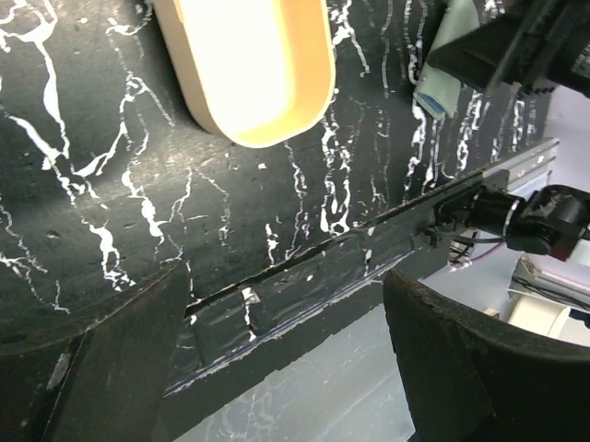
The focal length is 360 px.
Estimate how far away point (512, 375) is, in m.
0.06
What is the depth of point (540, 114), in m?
0.61
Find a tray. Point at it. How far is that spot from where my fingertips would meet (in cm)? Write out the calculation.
Where the fingertips would meet: at (284, 269), depth ≈ 14.9 cm
Tray: at (249, 64), depth ≈ 25.8 cm
Forward = object depth - fingertip depth = 25.8 - 14.9 = 10.9 cm
Right of the fingertips ≈ -2.6 cm
Down from the fingertips ≈ -13.3 cm
Straight-line distance = sqrt(forward^2 + right^2 + down^2) = sqrt(10.9^2 + (-2.6)^2 + (-13.3)^2) = 17.4 cm
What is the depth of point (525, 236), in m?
0.46
